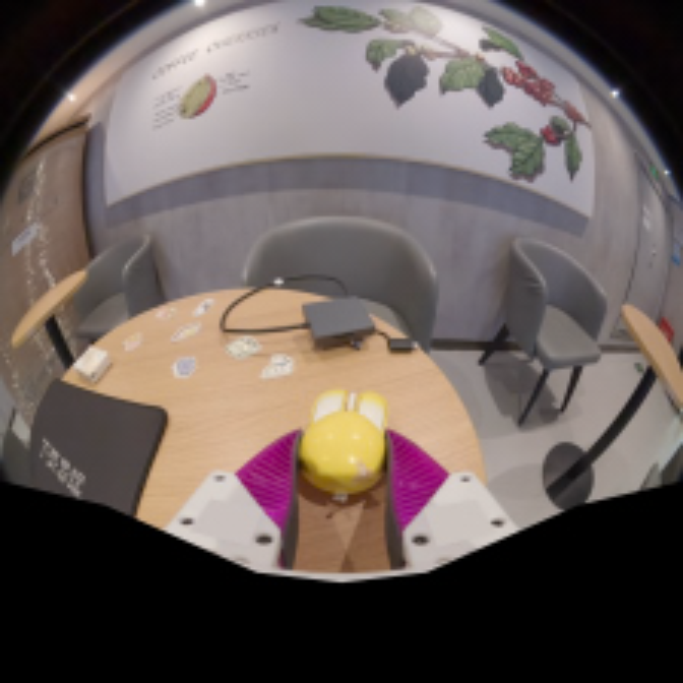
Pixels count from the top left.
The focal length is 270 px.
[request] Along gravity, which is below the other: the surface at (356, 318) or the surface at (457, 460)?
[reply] the surface at (457, 460)
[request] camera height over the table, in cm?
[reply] roughly 18.9 cm
